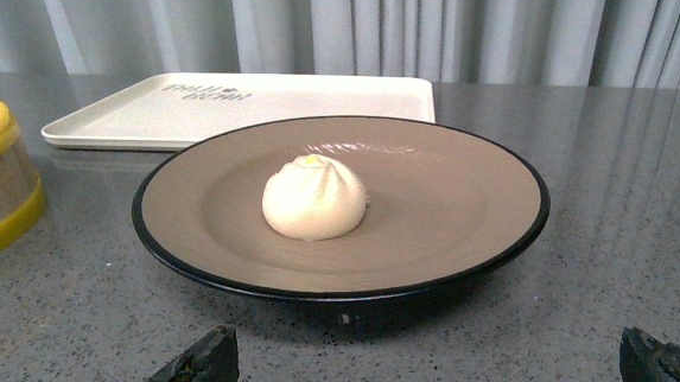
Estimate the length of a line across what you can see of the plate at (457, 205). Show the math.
Actual span: about 20.9 cm
Edges: (133, 208), (548, 208)
Span in pixels = 548 - 133 = 415 px
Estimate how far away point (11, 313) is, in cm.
24.1
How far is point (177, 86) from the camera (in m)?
0.650
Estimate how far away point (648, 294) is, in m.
0.260
